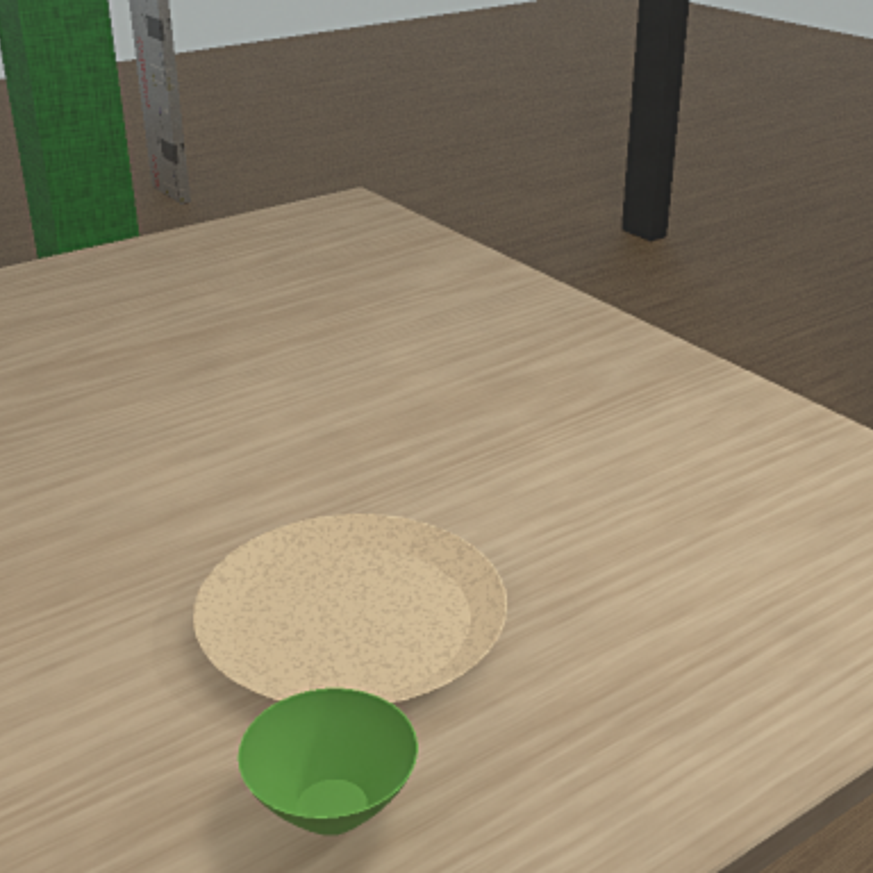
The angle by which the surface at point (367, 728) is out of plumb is 32 degrees.
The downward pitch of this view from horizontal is 30 degrees.
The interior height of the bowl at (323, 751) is 1.7 inches.
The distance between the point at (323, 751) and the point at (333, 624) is 5.2 inches.
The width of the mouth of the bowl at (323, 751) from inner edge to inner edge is 3.7 inches.
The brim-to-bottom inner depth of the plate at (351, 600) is 0.5 inches.
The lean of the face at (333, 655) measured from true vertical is 90 degrees.
